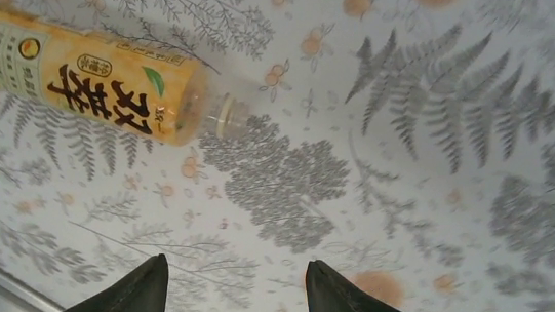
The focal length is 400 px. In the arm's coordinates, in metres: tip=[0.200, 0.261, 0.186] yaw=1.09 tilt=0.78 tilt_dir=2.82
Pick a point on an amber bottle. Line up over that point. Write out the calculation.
Amber bottle: at (79, 78)
Spot straight below the gripper: (274, 217)
Error right in the picture ~ -0.124 m
Error up in the picture ~ 0.098 m
Picture right, in the arm's axes = (cos(yaw), sin(yaw)) = (cos(1.09), sin(1.09)) = (0.462, 0.887)
Picture up, in the arm's axes = (-sin(yaw), cos(yaw)) = (-0.887, 0.462)
Move = error right * picture right + error up * picture up = -0.124 * (0.462, 0.887) + 0.098 * (-0.887, 0.462) = (-0.144, -0.065) m
Goal = tip + move = (0.200, 0.261) + (-0.144, -0.065) = (0.056, 0.196) m
Length of the move = sqrt((-0.144)**2 + (-0.065)**2) = 0.158 m
Lined up to begin with (within 0.02 m)? 0.158 >= 0.02, so no
